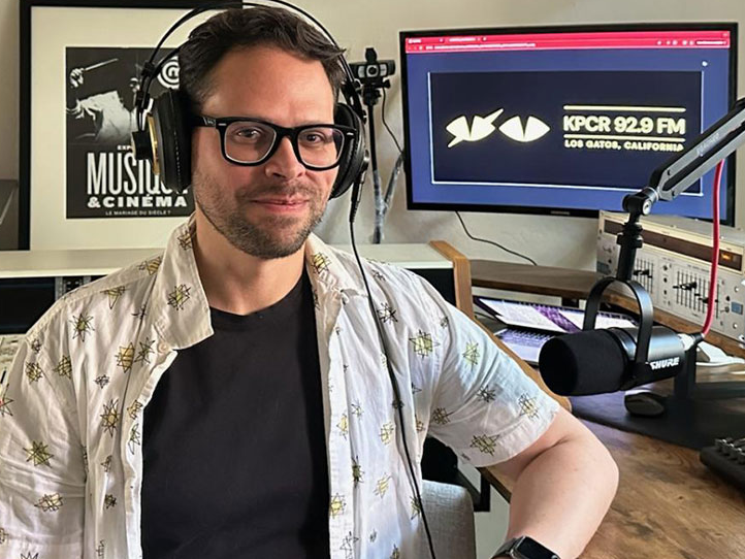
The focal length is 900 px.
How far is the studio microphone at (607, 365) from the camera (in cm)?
96.0
